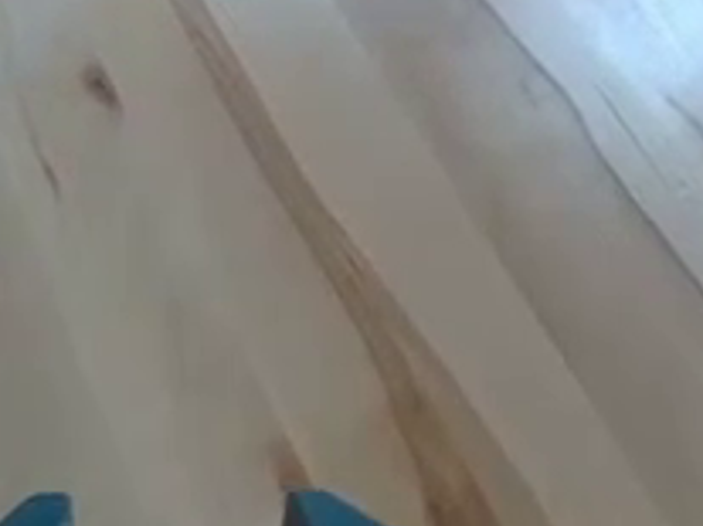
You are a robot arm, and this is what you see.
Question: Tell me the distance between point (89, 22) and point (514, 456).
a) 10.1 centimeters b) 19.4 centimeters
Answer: b

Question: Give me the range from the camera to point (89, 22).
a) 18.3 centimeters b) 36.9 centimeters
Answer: b

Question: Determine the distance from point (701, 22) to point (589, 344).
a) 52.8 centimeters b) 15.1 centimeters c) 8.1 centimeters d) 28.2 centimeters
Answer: b

